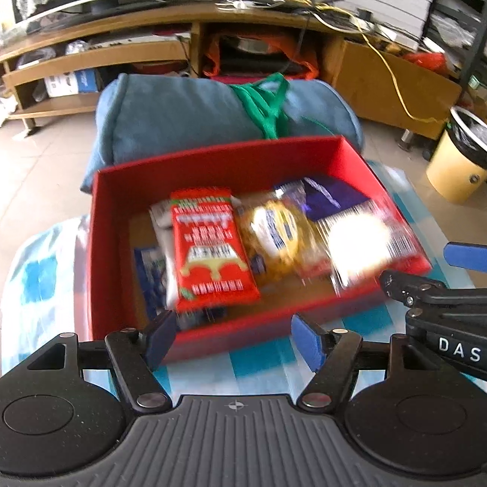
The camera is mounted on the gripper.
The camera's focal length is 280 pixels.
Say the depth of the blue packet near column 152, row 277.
Around 25.3 centimetres.

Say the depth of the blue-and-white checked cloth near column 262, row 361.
Around 23.0 centimetres.

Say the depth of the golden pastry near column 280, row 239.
Around 24.5 centimetres.

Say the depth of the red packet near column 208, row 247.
Around 22.8 centimetres.

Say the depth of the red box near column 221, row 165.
Around 28.5 centimetres.

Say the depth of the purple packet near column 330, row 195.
Around 28.4 centimetres.

